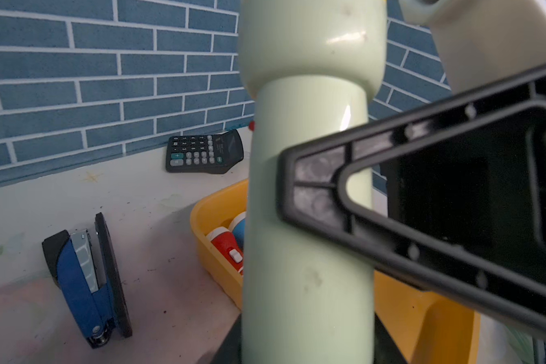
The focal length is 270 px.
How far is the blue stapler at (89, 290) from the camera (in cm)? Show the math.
Real span ≈ 13.0 cm
Opposite edges: (73, 232), (105, 343)
Span in the image = √((105 − 73)² + (343 − 232)²) = 116 px
Distance = focal length × real span ÷ span in the image = 270 × 13.0 ÷ 116 = 30.3 cm
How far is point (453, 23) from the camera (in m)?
0.110
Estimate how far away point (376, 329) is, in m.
0.081
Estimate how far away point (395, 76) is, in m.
0.606
